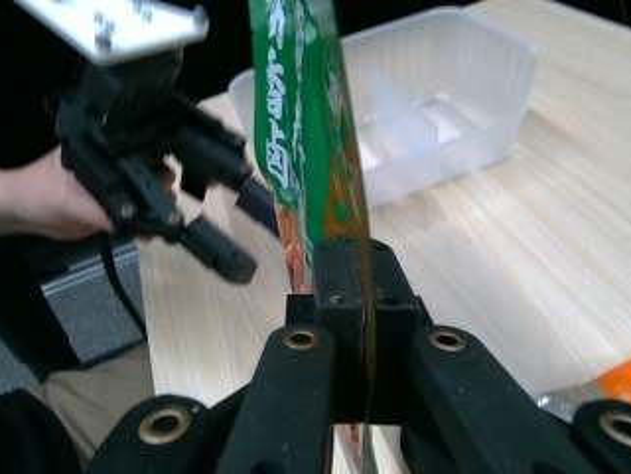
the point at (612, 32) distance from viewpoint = 0.510 metres
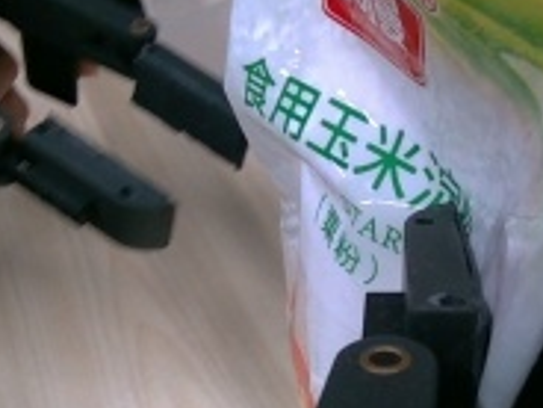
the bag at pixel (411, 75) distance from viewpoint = 0.105 metres
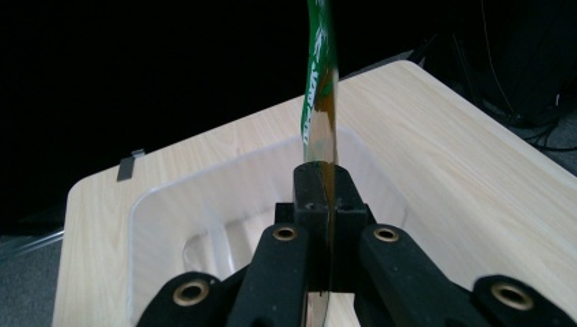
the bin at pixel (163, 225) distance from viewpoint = 0.319 metres
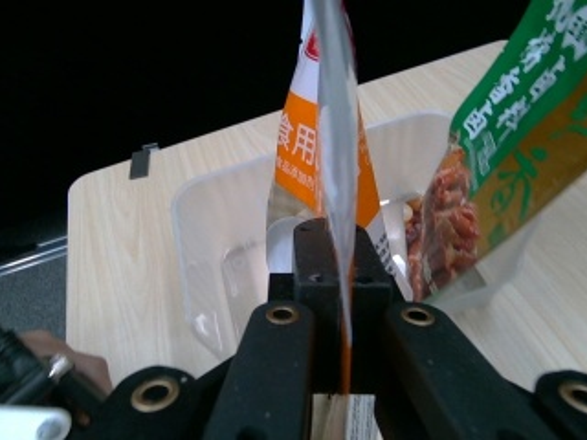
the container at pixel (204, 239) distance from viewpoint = 0.340 metres
